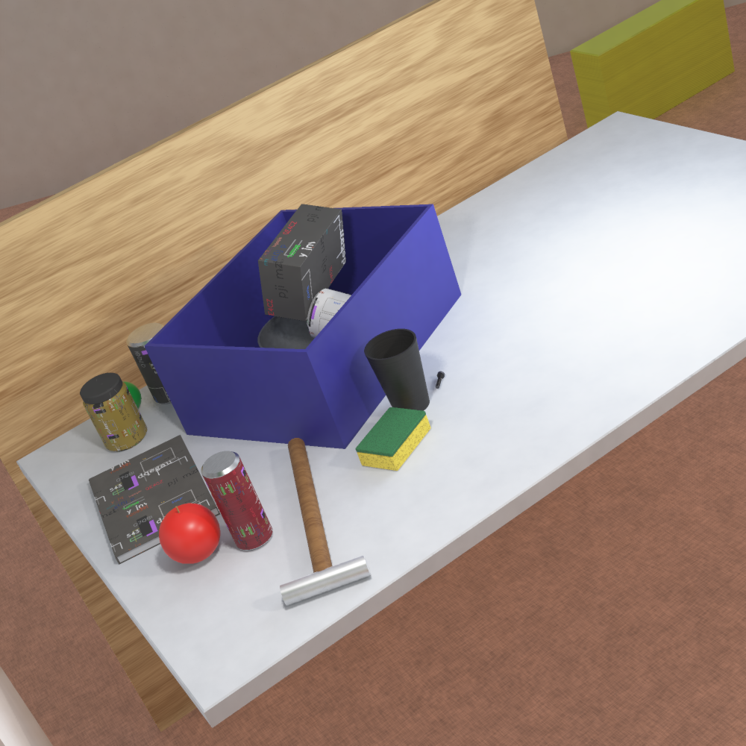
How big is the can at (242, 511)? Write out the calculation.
Real size ≈ 14.1 cm
Edges: (215, 453), (259, 547)
Size in pixels = sqrt((259 - 215)^2 + (547 - 453)^2) = 104 px
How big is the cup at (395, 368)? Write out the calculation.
Real size ≈ 11.5 cm
Edges: (387, 330), (404, 408)
Size in pixels = sqrt((404 - 387)^2 + (408 - 330)^2) = 80 px
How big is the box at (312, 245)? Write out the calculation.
Real size ≈ 20.1 cm
Edges: (266, 314), (337, 209)
Size in pixels = sqrt((337 - 266)^2 + (314 - 209)^2) = 127 px
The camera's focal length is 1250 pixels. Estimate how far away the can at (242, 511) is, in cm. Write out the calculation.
Depth = focal length * real size / size in pixels = 1250 * 14.1 / 104 = 169.5 cm
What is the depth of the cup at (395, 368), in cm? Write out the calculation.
Depth = focal length * real size / size in pixels = 1250 * 11.5 / 80 = 179.7 cm
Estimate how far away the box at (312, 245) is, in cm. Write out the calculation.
Depth = focal length * real size / size in pixels = 1250 * 20.1 / 127 = 197.8 cm
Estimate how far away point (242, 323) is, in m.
2.035
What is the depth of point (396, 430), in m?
1.721
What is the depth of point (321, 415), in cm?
175.9
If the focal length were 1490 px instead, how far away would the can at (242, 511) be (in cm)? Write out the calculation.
Depth = focal length * real size / size in pixels = 1490 * 14.1 / 104 = 202.0 cm
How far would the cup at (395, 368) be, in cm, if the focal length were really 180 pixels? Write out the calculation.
Depth = focal length * real size / size in pixels = 180 * 11.5 / 80 = 25.9 cm
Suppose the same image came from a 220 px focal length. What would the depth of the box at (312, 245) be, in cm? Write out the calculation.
Depth = focal length * real size / size in pixels = 220 * 20.1 / 127 = 34.8 cm
